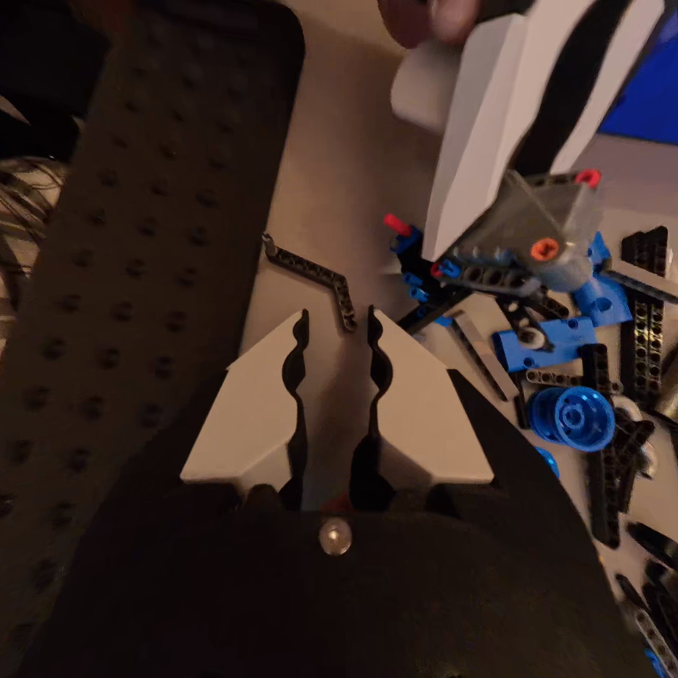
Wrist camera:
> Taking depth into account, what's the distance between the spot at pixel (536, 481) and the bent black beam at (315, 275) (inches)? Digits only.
5.0
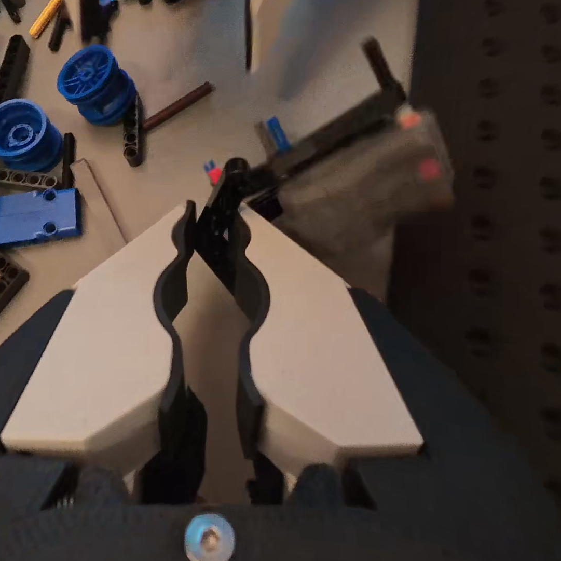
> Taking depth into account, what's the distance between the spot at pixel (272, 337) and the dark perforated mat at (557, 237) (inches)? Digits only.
5.4
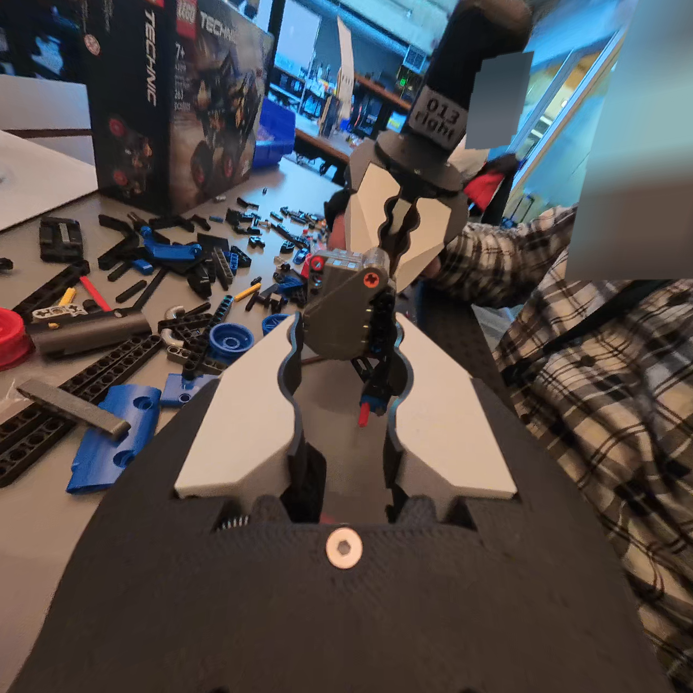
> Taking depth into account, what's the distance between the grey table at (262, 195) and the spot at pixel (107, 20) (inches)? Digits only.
10.7
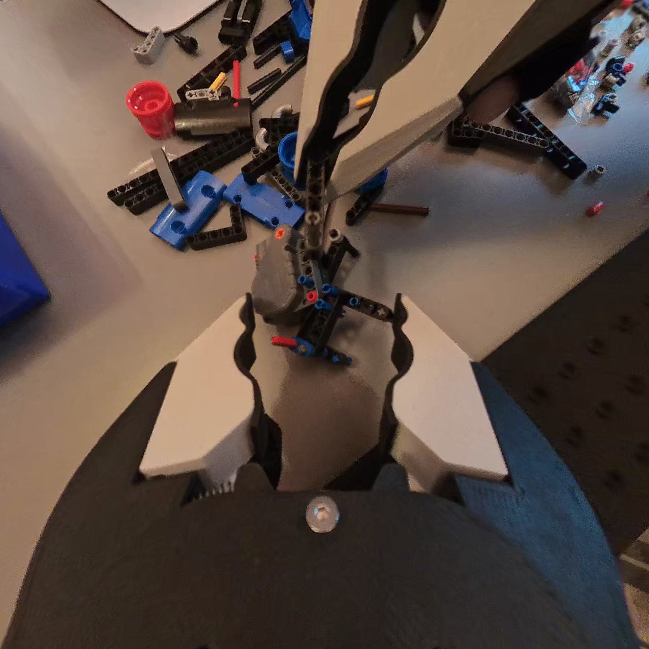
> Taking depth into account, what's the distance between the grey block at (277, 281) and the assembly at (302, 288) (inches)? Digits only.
0.6
